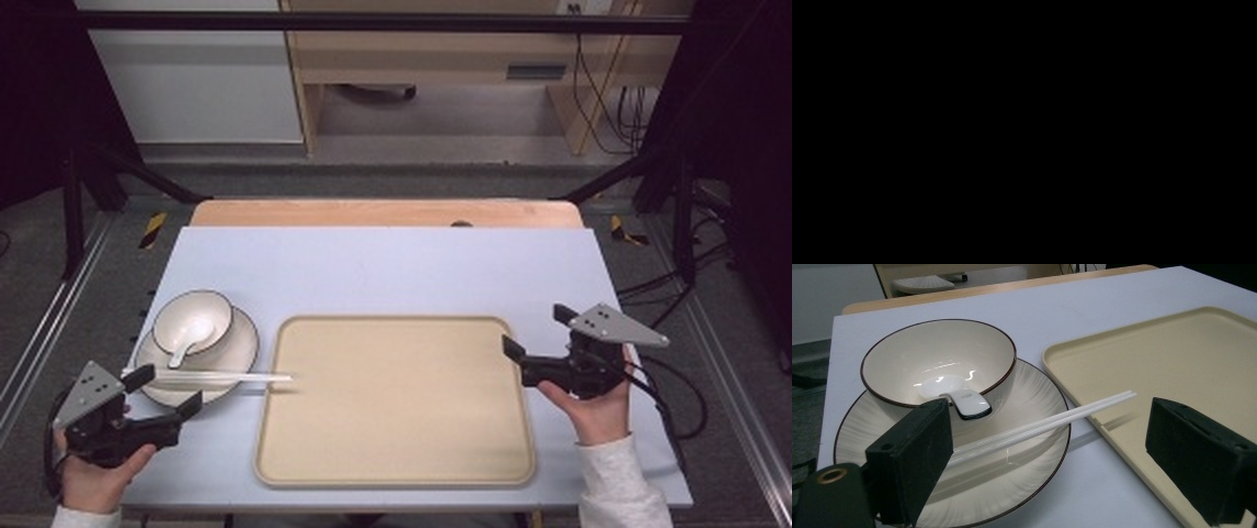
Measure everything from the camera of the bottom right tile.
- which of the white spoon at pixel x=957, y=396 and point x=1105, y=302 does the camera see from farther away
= point x=1105, y=302
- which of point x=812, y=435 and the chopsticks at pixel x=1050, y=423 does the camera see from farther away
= point x=812, y=435
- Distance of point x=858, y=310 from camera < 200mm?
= No.
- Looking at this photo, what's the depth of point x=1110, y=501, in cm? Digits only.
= 18.2
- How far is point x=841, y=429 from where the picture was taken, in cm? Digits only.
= 18.0
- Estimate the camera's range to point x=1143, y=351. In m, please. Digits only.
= 0.329
